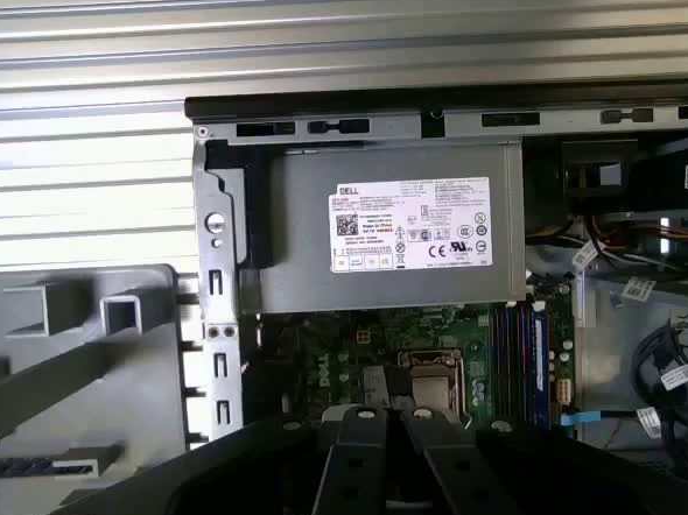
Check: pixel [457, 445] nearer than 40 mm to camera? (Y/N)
N.
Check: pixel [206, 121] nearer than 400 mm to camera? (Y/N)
Y.
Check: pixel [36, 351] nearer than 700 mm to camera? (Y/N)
Y.
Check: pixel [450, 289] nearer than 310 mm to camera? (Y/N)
Y.
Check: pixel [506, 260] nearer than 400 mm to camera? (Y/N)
Y.
